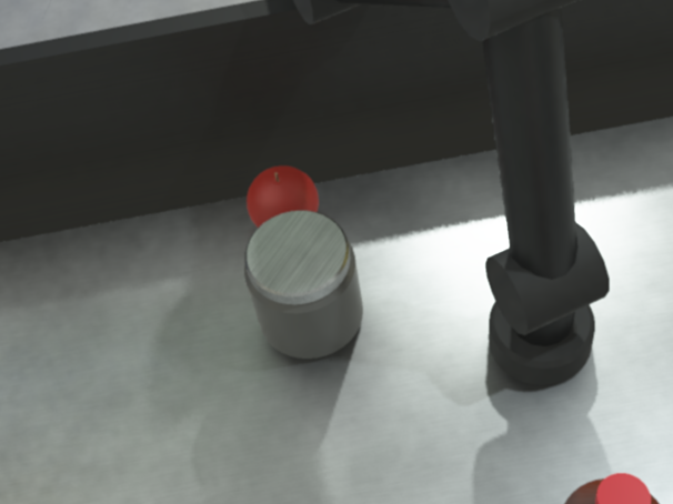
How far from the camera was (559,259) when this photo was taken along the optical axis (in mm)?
753

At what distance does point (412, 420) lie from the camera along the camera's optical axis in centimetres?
84.5

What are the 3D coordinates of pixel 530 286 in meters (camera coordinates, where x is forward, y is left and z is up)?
(0.761, -0.136, -0.025)

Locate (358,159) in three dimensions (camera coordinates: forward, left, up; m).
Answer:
(1.064, -0.021, 0.091)

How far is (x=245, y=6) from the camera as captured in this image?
2.977ft

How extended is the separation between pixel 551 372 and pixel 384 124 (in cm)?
31.5

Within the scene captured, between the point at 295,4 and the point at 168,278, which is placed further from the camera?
the point at 168,278

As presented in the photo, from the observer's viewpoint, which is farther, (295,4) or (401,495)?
(295,4)

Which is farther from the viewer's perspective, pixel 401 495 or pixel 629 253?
pixel 629 253

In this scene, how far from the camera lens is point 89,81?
92.8cm

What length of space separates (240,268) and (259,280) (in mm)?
130

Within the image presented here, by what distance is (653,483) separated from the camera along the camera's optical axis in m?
0.80

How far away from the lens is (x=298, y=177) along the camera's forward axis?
0.93 meters

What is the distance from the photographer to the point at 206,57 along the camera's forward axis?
36.44 inches

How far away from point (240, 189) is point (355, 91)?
6.49 inches

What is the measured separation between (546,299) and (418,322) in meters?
0.15

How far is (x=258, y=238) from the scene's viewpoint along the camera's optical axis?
0.84 m
